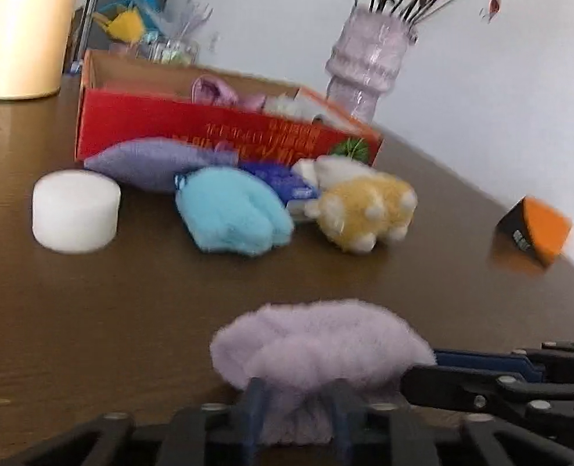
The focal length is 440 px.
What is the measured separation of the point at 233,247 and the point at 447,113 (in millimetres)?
730

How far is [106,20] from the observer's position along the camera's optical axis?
8.044 feet

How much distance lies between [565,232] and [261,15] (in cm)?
143.4

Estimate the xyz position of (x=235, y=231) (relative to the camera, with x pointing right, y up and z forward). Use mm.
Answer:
(-35, 1, 293)

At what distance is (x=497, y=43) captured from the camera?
74.3cm

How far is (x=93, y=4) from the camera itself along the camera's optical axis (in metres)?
2.53

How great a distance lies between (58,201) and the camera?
0.795 ft

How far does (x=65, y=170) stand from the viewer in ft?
1.13

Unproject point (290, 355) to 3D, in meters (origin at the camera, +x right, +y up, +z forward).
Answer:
(0.001, -0.040, 0.140)

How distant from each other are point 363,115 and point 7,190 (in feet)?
2.17

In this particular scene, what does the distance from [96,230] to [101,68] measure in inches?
14.42

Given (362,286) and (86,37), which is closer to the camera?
(362,286)

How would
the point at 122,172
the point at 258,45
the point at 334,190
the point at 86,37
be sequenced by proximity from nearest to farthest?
the point at 122,172
the point at 334,190
the point at 258,45
the point at 86,37

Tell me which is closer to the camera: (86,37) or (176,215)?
(176,215)

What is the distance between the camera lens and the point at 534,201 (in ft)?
1.93

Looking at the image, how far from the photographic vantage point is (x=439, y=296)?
1.148ft

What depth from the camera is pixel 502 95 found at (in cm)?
74.5

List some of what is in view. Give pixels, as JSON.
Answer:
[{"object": "fluffy lilac cloth", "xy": [320, 346]}]
